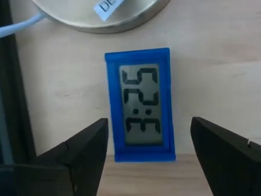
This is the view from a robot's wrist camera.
Grasp planning: width of the blue clock located at column 139, row 105?
(a) 0.035 m (b) 0.069 m
Answer:
(a)
I need the length of the blue clock located at column 139, row 105.
(a) 0.116 m (b) 0.063 m
Answer:
(b)
At what distance from the camera does the blue clock located at column 139, row 105 appear?
(a) 0.068 m (b) 0.108 m (c) 0.271 m (d) 0.171 m
Answer:
(b)
